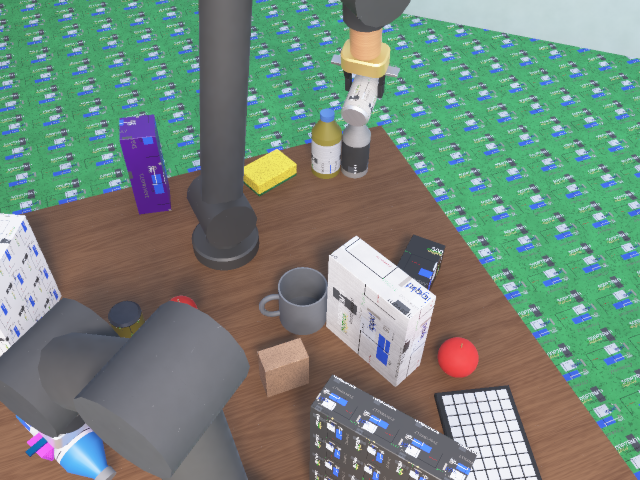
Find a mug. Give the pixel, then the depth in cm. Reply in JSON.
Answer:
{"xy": [300, 293], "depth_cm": 126.1}

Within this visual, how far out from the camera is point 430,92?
3.168 meters

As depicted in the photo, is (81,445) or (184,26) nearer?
(81,445)

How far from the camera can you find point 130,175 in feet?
4.352

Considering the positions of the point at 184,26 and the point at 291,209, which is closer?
the point at 291,209

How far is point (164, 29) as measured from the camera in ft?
11.487

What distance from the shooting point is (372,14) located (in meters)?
1.000

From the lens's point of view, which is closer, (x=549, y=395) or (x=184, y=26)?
(x=549, y=395)

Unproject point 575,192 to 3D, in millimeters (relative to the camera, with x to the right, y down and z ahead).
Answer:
(1046, -194, 2726)

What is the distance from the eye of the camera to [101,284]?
4.213 ft

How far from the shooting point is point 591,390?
2.120m

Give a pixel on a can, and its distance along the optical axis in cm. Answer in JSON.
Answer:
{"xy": [360, 100], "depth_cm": 118.6}

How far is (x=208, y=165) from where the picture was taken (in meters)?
1.156

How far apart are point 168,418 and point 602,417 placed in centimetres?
185.0

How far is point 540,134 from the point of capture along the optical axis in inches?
116.97

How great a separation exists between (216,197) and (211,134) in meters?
0.137

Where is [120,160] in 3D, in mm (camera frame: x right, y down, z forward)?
(-842, -336, 2812)

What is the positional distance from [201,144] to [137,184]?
0.267 metres

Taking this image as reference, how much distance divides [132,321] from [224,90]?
1.299ft
